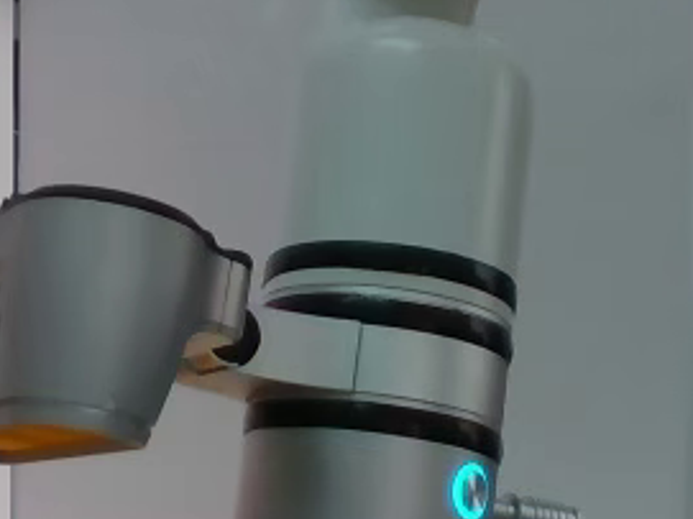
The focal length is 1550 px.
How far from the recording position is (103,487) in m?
0.923

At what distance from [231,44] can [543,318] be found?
0.243 meters

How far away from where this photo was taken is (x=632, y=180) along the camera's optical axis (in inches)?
34.56

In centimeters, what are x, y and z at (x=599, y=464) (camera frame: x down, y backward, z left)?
(11.5, -87.0, -14.2)

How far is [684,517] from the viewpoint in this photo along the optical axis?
859 mm

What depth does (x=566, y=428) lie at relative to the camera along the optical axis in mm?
874

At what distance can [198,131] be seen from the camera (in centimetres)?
92.6

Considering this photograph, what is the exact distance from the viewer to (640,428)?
0.868m

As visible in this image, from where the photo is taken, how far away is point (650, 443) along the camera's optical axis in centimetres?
86.7

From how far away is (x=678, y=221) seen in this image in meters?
0.873

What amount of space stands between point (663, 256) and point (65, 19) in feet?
1.250

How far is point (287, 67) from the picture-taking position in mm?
917

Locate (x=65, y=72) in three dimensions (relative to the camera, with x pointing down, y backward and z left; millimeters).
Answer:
(-112, -948, 169)

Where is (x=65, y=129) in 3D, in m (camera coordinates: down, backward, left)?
(-0.078, -0.946, 0.169)
